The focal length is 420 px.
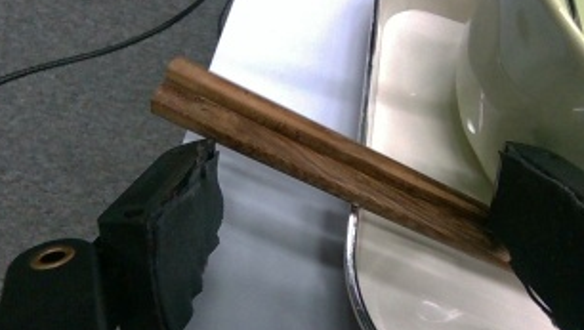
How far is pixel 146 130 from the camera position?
31.58 inches

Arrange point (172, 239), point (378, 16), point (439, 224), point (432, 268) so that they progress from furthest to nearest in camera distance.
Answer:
point (378, 16) > point (432, 268) > point (439, 224) > point (172, 239)

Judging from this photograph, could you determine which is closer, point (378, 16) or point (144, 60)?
point (378, 16)

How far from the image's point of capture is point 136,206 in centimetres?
6.9

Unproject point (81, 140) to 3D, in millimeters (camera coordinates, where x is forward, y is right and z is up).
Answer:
(773, -380, 46)

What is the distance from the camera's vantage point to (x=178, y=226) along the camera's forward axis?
73mm

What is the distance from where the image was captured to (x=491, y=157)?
0.325 feet

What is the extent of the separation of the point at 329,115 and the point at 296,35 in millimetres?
35

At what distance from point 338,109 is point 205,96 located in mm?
57

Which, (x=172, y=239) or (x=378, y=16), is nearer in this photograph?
(x=172, y=239)

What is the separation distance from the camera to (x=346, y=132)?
13.5cm

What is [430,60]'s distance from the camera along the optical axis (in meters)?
0.154

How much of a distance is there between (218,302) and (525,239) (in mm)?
72

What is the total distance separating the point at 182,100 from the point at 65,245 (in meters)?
0.039

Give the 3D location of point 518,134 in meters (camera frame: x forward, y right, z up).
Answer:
(0.092, 0.052, 0.007)

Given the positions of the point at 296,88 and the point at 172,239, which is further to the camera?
the point at 296,88

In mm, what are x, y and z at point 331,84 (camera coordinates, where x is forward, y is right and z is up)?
(143, 14, 28)

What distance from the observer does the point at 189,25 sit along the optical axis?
3.050ft

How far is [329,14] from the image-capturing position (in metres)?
0.158

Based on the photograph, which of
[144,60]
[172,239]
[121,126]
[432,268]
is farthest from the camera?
[144,60]

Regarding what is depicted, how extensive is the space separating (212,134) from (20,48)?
0.923 m

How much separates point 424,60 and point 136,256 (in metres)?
0.127

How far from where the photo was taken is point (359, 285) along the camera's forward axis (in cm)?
10.9
